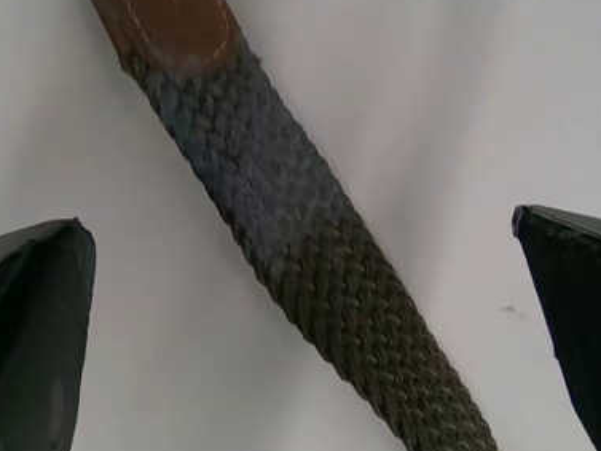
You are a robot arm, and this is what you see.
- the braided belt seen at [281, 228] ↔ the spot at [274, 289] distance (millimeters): 13
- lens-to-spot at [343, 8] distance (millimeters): 146
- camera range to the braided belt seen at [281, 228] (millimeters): 134
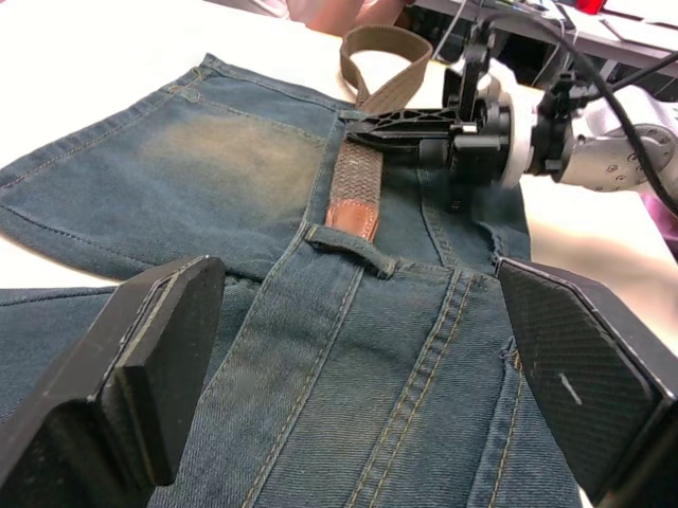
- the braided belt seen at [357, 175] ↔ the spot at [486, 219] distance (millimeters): 109
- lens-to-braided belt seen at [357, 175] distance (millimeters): 309
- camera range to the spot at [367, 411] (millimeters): 199
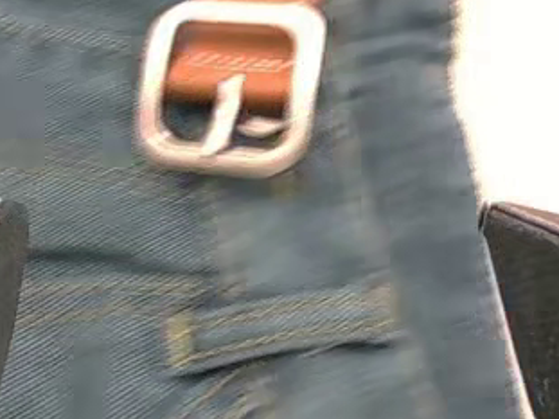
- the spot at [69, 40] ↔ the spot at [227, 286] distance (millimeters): 82
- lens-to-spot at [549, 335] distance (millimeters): 88
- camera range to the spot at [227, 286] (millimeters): 182
